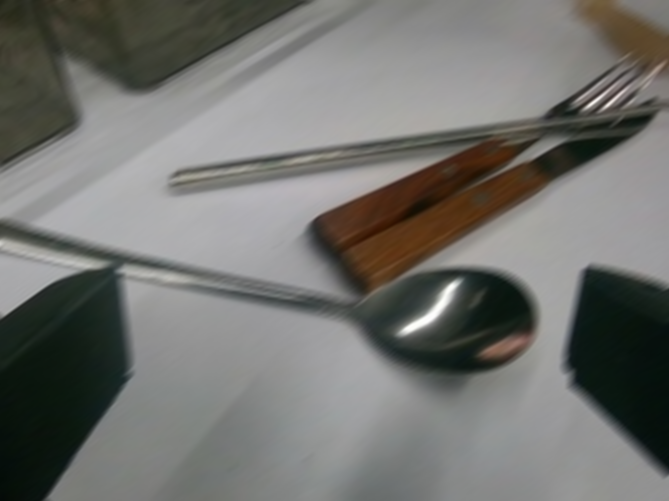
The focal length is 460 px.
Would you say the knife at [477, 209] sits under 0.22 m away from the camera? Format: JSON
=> {"answer": true}
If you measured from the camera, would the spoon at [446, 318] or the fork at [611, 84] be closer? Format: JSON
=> {"answer": "spoon"}
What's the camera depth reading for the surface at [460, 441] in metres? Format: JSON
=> {"answer_m": 0.127}
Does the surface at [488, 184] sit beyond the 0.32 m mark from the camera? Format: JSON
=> {"answer": false}
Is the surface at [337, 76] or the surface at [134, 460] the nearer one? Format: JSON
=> {"answer": "surface at [134, 460]"}
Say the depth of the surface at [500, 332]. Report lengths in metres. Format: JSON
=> {"answer_m": 0.129}
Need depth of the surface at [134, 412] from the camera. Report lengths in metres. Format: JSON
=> {"answer_m": 0.119}
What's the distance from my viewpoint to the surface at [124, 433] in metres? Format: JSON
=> {"answer_m": 0.116}
